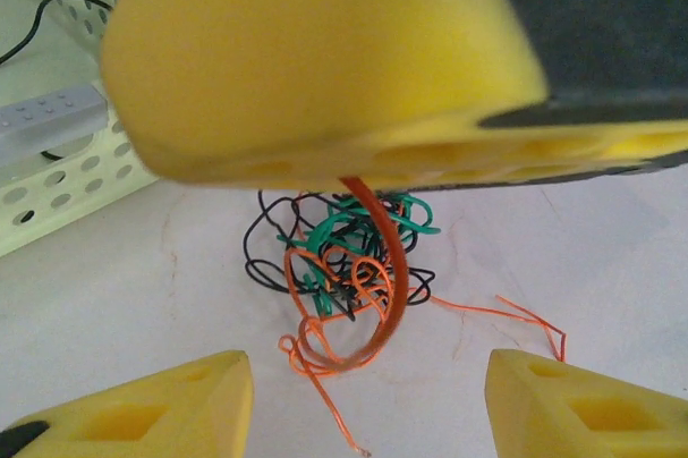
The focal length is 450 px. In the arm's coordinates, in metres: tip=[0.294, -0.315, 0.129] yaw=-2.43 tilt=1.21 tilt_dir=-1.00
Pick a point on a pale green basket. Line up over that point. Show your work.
Pale green basket: at (45, 195)
Spot straight below the gripper: (369, 372)
Gap right in the image ≈ -0.112 m
Gap up in the image ≈ 0.087 m
Image right, in the arm's axes = (cos(yaw), sin(yaw)) = (cos(-2.43), sin(-2.43)) = (-0.757, -0.653)
Image up, in the arm's axes = (-sin(yaw), cos(yaw)) = (0.653, -0.757)
Move = gap right × image right + gap up × image up = -0.112 × (-0.757, -0.653) + 0.087 × (0.653, -0.757) = (0.142, 0.007) m
New position = tip + move = (0.294, -0.315) + (0.142, 0.007) = (0.436, -0.308) m
Distance to move = √(0.142² + 0.007²) = 0.142 m
Lined up to begin with (within 0.02 m)? 0.142 ≥ 0.02, so no
